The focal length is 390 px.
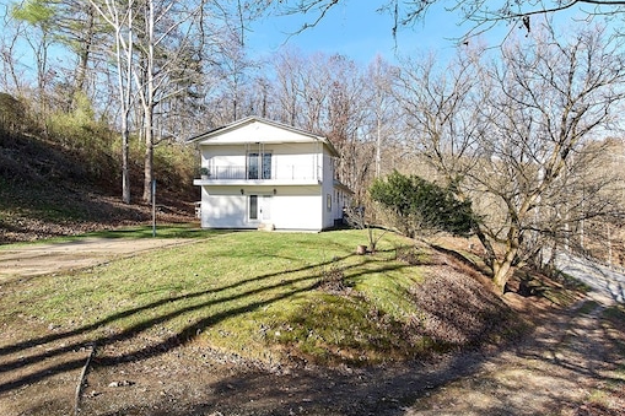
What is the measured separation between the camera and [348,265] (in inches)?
424

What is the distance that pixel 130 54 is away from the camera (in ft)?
70.2

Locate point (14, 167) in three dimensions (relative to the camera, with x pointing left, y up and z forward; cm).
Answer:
(1392, 188, 1798)

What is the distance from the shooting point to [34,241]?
13026 millimetres

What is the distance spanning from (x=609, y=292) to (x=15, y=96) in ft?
124

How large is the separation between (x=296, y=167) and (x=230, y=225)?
465 centimetres

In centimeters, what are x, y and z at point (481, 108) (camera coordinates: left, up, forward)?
(-736, 431, 1705)

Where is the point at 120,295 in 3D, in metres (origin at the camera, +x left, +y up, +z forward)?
(3.69, -1.69, 7.39)

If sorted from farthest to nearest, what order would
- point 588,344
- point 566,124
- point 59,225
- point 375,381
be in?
point 59,225 → point 566,124 → point 588,344 → point 375,381

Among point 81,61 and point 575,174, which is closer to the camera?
point 575,174

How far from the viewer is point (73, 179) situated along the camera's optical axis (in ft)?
72.8

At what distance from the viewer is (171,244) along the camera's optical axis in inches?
528

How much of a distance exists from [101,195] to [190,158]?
10.0 m

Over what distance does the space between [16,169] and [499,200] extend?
22.4 metres

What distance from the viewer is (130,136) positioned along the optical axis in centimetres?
2926

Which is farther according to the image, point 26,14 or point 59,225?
point 26,14

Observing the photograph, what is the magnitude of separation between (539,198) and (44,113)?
27780 mm

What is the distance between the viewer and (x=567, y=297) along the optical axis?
18.5 metres

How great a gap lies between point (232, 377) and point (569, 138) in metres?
13.3

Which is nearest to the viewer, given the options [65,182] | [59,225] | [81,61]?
[59,225]

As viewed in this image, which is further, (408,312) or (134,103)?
(134,103)

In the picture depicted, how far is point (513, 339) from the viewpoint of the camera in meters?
10.2

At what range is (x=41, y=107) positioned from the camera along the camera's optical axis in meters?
25.0
